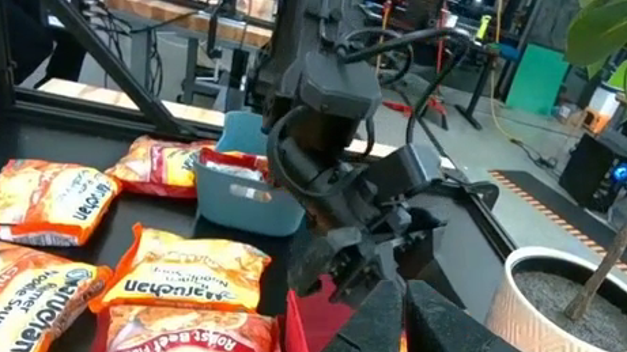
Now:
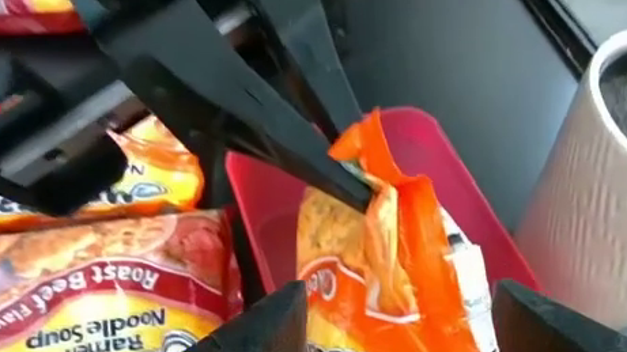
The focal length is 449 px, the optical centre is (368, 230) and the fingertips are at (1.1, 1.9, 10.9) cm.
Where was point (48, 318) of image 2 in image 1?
out of view
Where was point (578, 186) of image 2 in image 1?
[500, 325]
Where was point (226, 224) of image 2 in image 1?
[276, 327]
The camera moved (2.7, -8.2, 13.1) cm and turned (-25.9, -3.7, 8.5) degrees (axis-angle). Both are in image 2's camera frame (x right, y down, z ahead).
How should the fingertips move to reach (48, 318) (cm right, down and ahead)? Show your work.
Same point in image 1: out of view, so can't triangulate
Depth by eye ≈ 20.6 cm
Right of the camera ≈ -14.9 cm
Down from the camera ≈ 4.1 cm
Offset = (right, down, depth) - fingertips = (-14.9, 4.1, 20.6) - (1.1, 1.9, 10.9) = (-16.0, 2.2, 9.7) cm
Would the fingertips close on that exact spot? no
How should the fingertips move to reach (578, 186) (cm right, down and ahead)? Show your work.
Same point in image 1: (500, 325)
Lens distortion: small
Without the rotation = (500, 325) rotated by (25.9, 3.7, -8.5) degrees = (533, 95)
Parallax in y = 95 - 186 = -91 px
Pixels from centre = 95 - 230 = -135 px
Depth = (focal length * move down - pixels from centre * move ahead) / parallax = (449 * (-8.2) - (-135) * 13.1) / (-91) = (-3681.8 - (-1768.5)) / (-91) = -1913.3 / (-91) = 21.0 cm
Right of the camera = (x - centre x) * depth / focal length = (578 - 368) * 21.0 / 449 = 9.8 cm
Down from the camera = (y - centre y) * depth / focal length = (186 - 230) * 21.0 / 449 = -2.1 cm
Offset = (right, down, depth) - fingertips = (9.8, -2.1, 21.0) - (1.1, 1.9, 10.9) = (8.7, -4.0, 10.1) cm
Would the fingertips close on that exact spot? no
